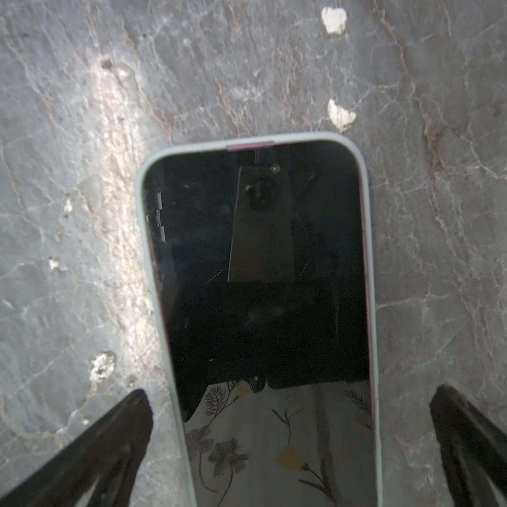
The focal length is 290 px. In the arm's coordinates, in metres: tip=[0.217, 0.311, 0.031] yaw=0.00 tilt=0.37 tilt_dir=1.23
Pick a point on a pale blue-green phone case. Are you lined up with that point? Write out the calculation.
Pale blue-green phone case: at (148, 263)
Going straight down, the gripper lands at: (281, 374)
Error right in the image ≈ -0.047 m
Error up in the image ≈ 0.043 m
Image right, in the arm's axes = (cos(yaw), sin(yaw)) = (cos(0.00), sin(0.00)) = (1.000, 0.000)
Image up, in the arm's axes = (-sin(yaw), cos(yaw)) = (0.000, 1.000)
Move = error right × image right + error up × image up = -0.047 × (1.000, 0.000) + 0.043 × (0.000, 1.000) = (-0.047, 0.043) m
New position = tip + move = (0.217, 0.311) + (-0.047, 0.043) = (0.170, 0.354) m
Length of the move = √((-0.047)² + 0.043²) = 0.064 m
Lined up (within 0.02 m)? 0.064 ≥ 0.02, so no
